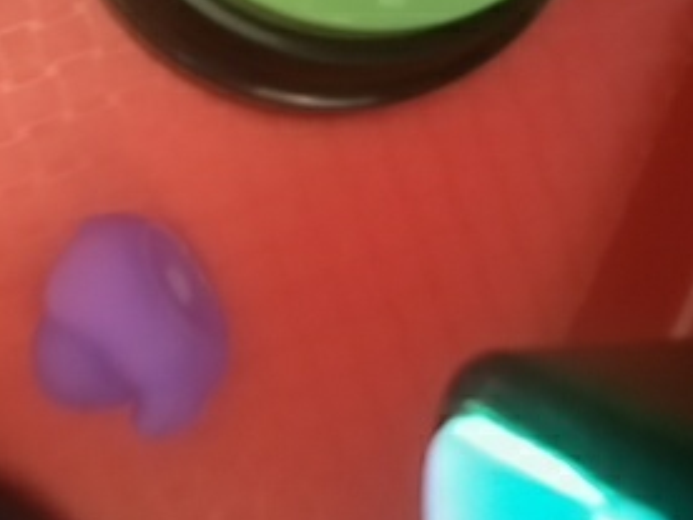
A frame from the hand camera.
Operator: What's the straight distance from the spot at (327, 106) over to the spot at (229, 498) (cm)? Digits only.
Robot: 7.0
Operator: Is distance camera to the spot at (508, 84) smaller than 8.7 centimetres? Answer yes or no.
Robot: No.
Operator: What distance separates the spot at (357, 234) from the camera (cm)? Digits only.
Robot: 15.0
